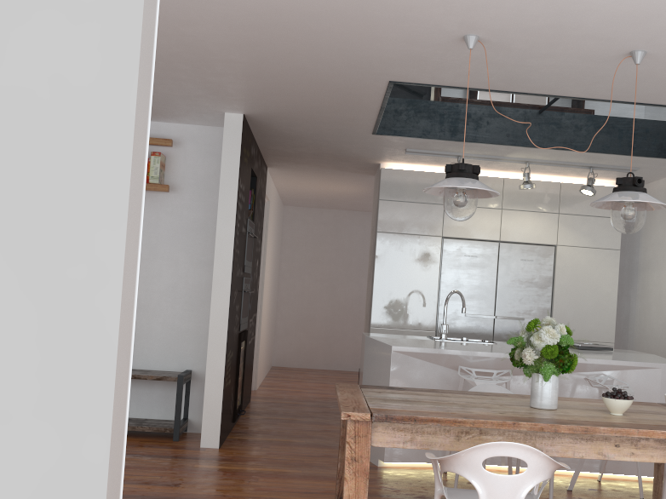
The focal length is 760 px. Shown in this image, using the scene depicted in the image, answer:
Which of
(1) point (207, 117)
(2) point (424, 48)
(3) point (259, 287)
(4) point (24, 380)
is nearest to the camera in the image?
(4) point (24, 380)

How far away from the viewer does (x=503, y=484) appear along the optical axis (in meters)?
2.80

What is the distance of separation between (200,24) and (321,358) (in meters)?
8.40

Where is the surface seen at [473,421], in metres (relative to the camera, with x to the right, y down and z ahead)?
(0.59, 0.71, 3.09)

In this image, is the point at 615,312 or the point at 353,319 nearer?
the point at 615,312

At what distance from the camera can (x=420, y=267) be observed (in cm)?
723

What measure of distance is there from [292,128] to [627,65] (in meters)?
2.88

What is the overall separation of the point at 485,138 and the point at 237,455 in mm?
3121

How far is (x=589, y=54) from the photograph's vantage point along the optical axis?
12.4 feet

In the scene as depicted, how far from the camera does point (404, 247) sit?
23.7ft

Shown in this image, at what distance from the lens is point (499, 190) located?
728cm

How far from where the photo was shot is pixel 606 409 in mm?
3673

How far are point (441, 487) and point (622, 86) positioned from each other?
2.52 metres

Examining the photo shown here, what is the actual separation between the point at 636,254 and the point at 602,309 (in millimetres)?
735

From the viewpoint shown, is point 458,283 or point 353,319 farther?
point 353,319

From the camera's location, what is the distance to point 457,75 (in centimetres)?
433

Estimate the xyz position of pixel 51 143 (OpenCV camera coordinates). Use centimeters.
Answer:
(-46, -17, 126)

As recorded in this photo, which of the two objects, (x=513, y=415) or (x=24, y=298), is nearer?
(x=24, y=298)

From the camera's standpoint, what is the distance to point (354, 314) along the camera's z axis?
11787mm

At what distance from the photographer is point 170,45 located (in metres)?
4.23

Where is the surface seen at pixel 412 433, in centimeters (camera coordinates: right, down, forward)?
(33, 77, 314)

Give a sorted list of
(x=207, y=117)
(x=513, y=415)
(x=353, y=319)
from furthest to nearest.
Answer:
(x=353, y=319)
(x=207, y=117)
(x=513, y=415)

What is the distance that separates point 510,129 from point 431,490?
2954 millimetres
